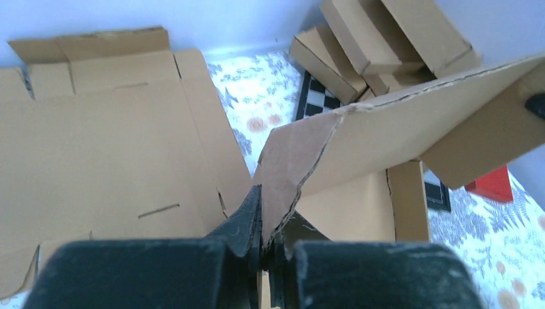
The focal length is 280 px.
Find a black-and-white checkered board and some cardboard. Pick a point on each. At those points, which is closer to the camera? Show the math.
Black-and-white checkered board: at (319, 101), depth ≈ 56.9 cm
Cardboard: at (377, 46), depth ≈ 50.3 cm
Compare the depths: 50.3 < 56.9
Closer: cardboard
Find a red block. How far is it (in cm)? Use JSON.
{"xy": [491, 187], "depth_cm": 54.7}
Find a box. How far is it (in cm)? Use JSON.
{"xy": [317, 51], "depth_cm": 56.4}
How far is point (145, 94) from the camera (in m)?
0.504
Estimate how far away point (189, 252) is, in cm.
3.2
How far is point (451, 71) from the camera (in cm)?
44.2
